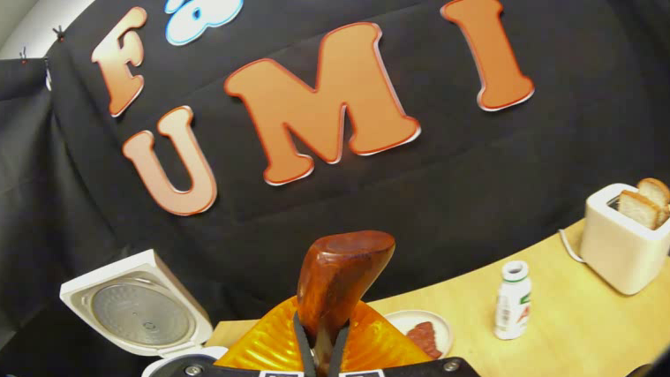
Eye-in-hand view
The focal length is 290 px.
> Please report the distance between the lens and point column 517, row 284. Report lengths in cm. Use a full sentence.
The depth of point column 517, row 284 is 31.7 centimetres.
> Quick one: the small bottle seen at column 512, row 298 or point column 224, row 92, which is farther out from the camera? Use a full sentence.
Of the two, point column 224, row 92 and the small bottle seen at column 512, row 298, the farther is point column 224, row 92.
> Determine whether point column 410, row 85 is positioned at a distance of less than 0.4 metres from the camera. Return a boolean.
False
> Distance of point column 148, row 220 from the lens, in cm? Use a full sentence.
The camera sees point column 148, row 220 at a depth of 75.6 centimetres.
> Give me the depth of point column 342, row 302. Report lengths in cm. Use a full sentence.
Measured from the camera, point column 342, row 302 is 9.8 centimetres away.
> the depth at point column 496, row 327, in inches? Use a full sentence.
Point column 496, row 327 lies at roughly 15.2 inches from the camera.
